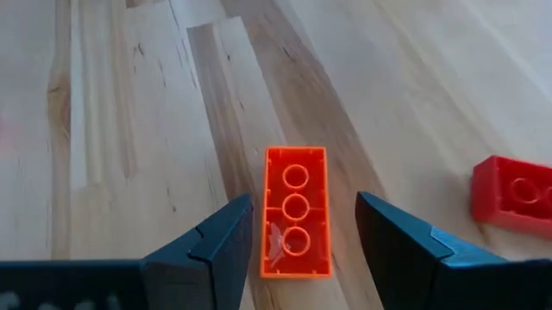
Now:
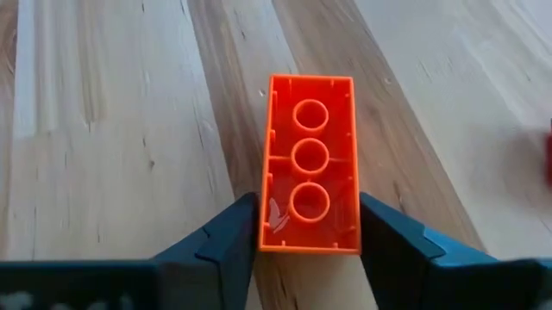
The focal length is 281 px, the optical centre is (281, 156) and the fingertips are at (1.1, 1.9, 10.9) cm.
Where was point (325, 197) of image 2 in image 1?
[307, 237]
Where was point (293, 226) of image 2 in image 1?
[284, 258]
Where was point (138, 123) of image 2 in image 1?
[163, 177]
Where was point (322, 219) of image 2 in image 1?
[304, 253]
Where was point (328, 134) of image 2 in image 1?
[308, 190]
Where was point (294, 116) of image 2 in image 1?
[283, 178]
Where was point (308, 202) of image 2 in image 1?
[294, 241]
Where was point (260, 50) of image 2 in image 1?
[255, 118]
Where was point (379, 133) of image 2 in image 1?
[344, 179]
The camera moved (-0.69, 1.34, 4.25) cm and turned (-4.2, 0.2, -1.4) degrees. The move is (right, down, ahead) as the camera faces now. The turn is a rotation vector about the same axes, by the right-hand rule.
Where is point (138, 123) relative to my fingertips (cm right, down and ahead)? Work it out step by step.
Match in image 1: (163, 177)
Lens distortion: small
Without the rotation = (163, 177) rotated by (4.2, -0.2, 1.4) degrees = (162, 153)
Shift in y = 153 - 123 = 30 px
Pixels from centre = 153 - 156 = -3 px
Depth = (focal length × move down - pixels from centre × move ahead) / shift = (281 × 1.34 - (-3) × 4.25) / 30 = (376.54 - (-12.75)) / 30 = 389.29 / 30 = 13.0 cm
Right of the camera = (x - centre x) × depth / focal length = (138 - 281) × 13.0 / 281 = -6.6 cm
Down from the camera = (y - centre y) × depth / focal length = (123 - 156) × 13.0 / 281 = -1.5 cm
Offset = (right, down, depth) - fingertips = (-6.6, -1.5, 13.0) - (1.1, 1.9, 10.9) = (-7.7, -3.4, 2.1) cm
Would the fingertips close on that exact spot? no
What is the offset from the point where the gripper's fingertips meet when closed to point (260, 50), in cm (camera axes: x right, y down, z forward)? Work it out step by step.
Match in image 1: (255, 118)
Lens distortion: small
Without the rotation = (255, 118) rotated by (4.2, -0.2, 1.4) degrees = (255, 96)
Shift in y = 96 - 50 = 46 px
Pixels from centre = 96 - 156 = -60 px
Depth = (focal length × move down - pixels from centre × move ahead) / shift = (281 × 1.34 - (-60) × 4.25) / 46 = (376.54 - (-255)) / 46 = 631.54 / 46 = 13.7 cm
Right of the camera = (x - centre x) × depth / focal length = (260 - 281) × 13.7 / 281 = -1.0 cm
Down from the camera = (y - centre y) × depth / focal length = (50 - 156) × 13.7 / 281 = -5.2 cm
Offset = (right, down, depth) - fingertips = (-1.0, -5.2, 13.7) - (1.1, 1.9, 10.9) = (-2.1, -7.1, 2.8) cm
Would the fingertips close on that exact spot? no
